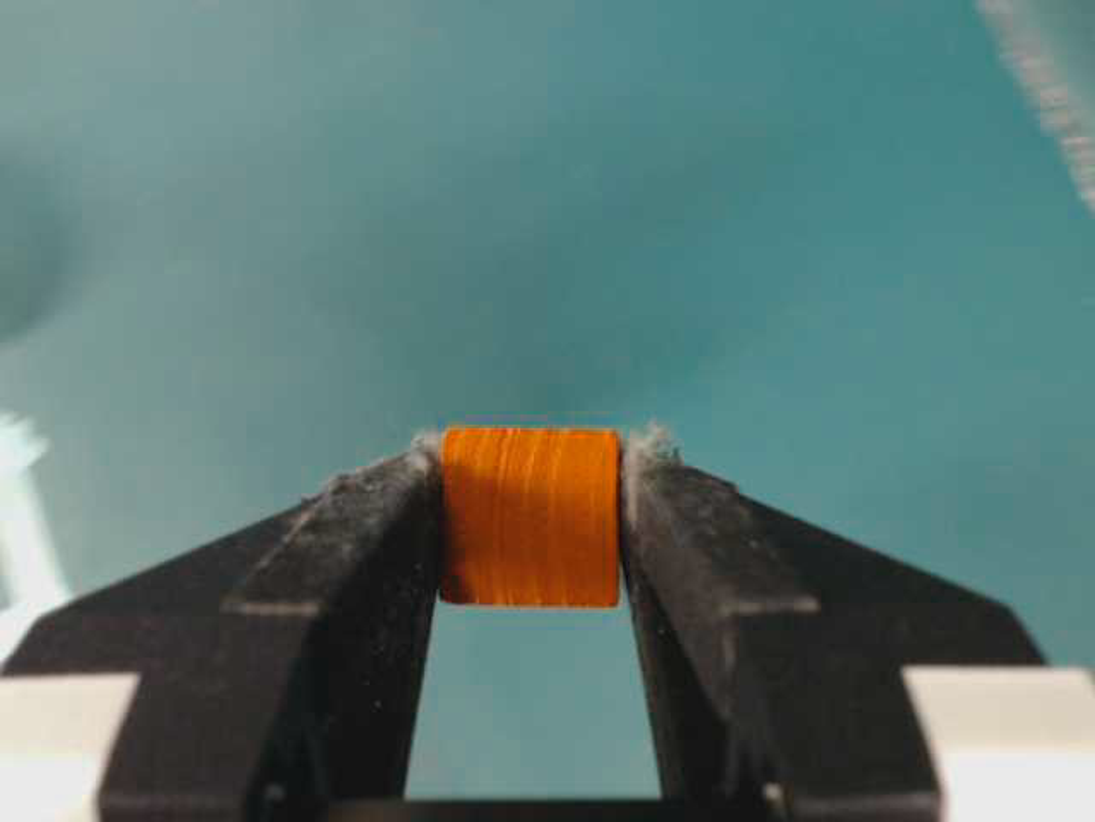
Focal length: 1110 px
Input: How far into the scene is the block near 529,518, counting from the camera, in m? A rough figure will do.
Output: 0.14
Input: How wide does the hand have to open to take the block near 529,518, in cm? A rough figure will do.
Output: 2
